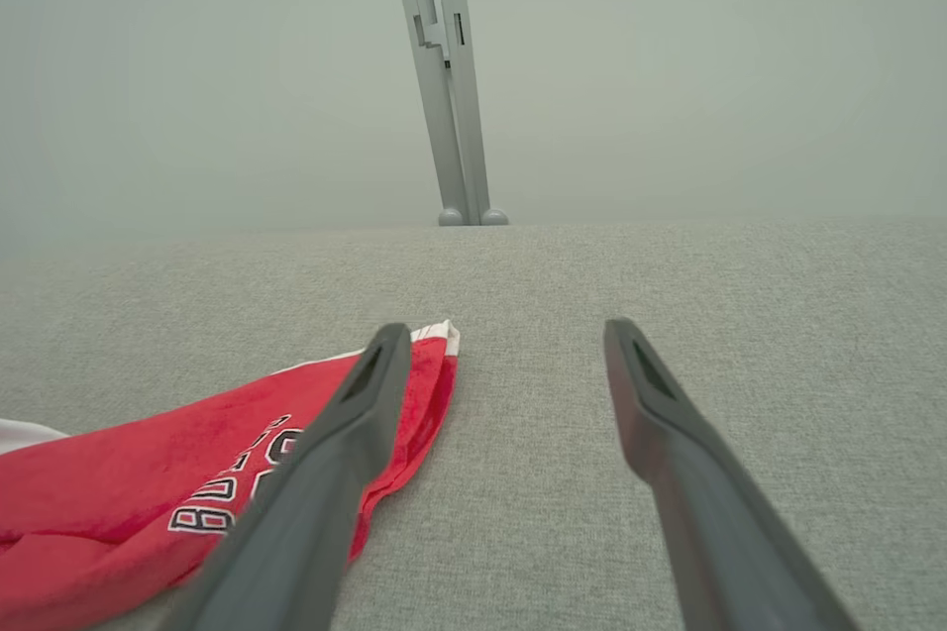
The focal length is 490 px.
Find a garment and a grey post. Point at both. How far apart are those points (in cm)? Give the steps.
Garment: at (102, 497), depth ≈ 20.0 cm
Grey post: at (460, 92), depth ≈ 63.9 cm
Offset in the image plane ≈ 37.4 cm
Depth offset = 63.9 − 20.0 = 43.9 cm
Total distance = √(offset in the image plane² + depth offset²) = √(37.4² + 43.9²) = 57.7 cm
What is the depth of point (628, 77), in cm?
59.4
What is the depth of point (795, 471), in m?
0.21
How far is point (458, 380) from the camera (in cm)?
27.1
